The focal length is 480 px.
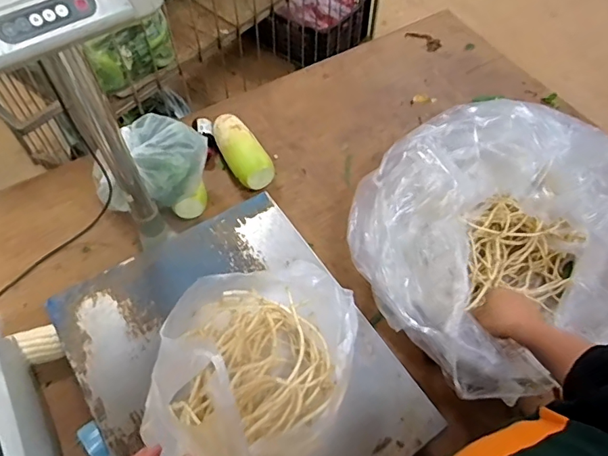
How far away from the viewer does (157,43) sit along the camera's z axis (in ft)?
4.118

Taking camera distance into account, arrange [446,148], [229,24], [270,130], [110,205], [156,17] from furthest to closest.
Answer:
[229,24] → [156,17] → [270,130] → [110,205] → [446,148]

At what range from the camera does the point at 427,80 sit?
1.205 meters

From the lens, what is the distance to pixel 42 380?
81.9 centimetres

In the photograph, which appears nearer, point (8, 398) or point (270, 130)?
point (8, 398)

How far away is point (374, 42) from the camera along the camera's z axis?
1239 mm

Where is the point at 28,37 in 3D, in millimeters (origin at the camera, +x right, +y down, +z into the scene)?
(-261, -182, 475)

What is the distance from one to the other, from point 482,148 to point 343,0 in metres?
1.364

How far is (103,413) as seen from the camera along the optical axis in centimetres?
66.7

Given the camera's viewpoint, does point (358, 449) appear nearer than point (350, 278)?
Yes

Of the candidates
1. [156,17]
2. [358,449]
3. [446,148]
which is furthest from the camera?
[156,17]

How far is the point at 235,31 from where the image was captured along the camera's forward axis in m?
1.422

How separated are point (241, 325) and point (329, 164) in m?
0.499

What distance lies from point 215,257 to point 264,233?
0.091 meters

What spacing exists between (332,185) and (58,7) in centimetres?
64.8

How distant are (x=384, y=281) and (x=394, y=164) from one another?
0.908 feet

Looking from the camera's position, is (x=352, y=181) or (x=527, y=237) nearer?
(x=527, y=237)

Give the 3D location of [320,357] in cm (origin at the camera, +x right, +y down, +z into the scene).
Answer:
(2.3, 18.2, 67.4)

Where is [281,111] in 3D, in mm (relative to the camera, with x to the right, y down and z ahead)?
(-52, -271, 1122)

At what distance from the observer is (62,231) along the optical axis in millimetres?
956

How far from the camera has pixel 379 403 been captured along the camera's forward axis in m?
0.663

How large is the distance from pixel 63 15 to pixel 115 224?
0.545 m

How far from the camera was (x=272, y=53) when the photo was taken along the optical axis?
1.848 metres
